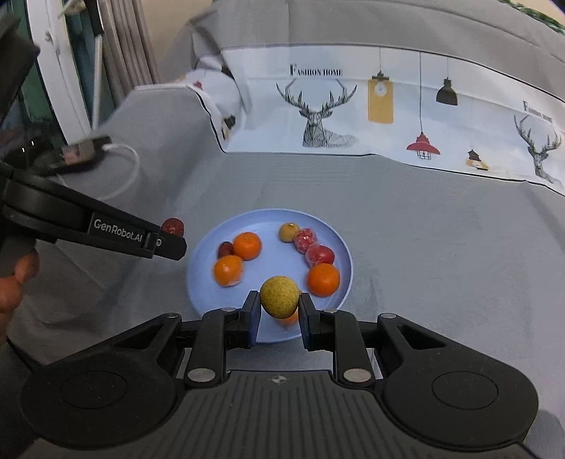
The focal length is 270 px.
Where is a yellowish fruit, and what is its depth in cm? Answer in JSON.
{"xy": [279, 292], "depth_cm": 12.7}
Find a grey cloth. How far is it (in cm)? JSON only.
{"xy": [463, 255], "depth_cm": 30.7}
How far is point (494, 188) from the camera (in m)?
0.40
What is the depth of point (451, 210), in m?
0.37
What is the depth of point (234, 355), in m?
0.25
